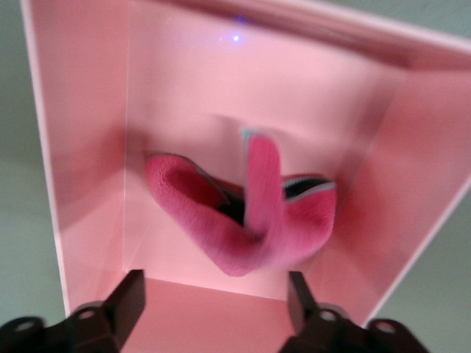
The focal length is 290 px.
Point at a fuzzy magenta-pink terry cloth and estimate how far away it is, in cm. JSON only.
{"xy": [277, 224], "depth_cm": 23.6}
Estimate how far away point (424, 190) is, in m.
0.186
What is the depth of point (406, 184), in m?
0.204
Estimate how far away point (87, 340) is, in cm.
9.3
